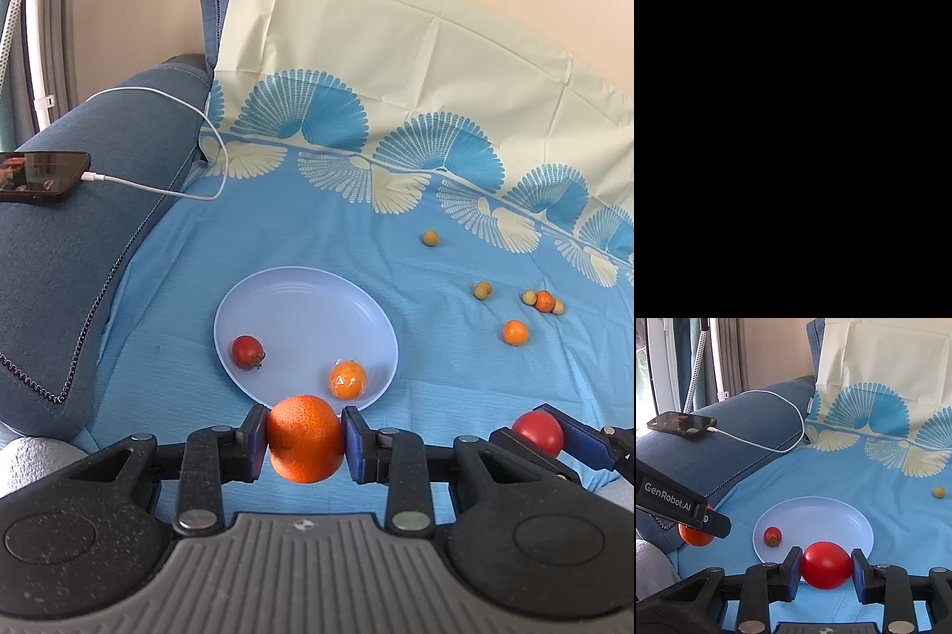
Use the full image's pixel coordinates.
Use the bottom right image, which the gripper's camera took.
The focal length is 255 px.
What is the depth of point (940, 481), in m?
0.58
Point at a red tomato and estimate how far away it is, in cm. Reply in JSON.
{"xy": [826, 565], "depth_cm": 12.4}
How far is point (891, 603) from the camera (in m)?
0.07
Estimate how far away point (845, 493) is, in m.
0.53
